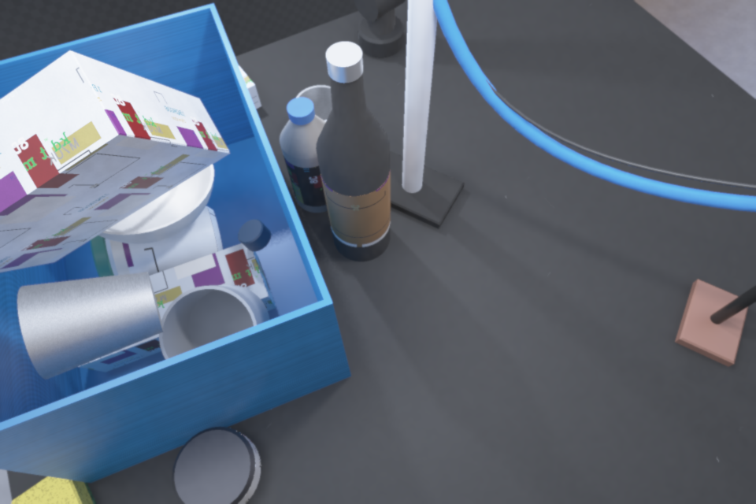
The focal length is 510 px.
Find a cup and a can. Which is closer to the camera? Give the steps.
Cup: pixel (85, 319), depth ≈ 40.9 cm
Can: pixel (216, 468), depth ≈ 52.1 cm
Comparison: 40.9 < 52.1
Closer: cup
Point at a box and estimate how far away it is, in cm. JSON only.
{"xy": [90, 154], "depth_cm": 31.8}
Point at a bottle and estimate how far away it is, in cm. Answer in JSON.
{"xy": [303, 154], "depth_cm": 60.2}
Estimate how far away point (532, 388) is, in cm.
58.7
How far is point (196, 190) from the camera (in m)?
0.60
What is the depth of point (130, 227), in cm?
57.1
